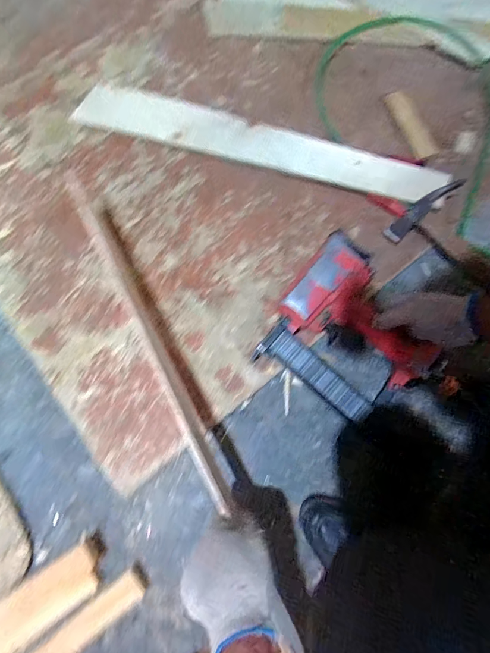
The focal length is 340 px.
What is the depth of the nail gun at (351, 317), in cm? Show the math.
Endpoints: (293, 282), (420, 376)
Real size ≈ 24.1 cm
Size in the image = sqrt((420 - 293)^2 + (376 - 282)^2) = 158 px
Distance = focal length * real size / size in the image = 340 * 24.1 / 158 = 51.9 cm
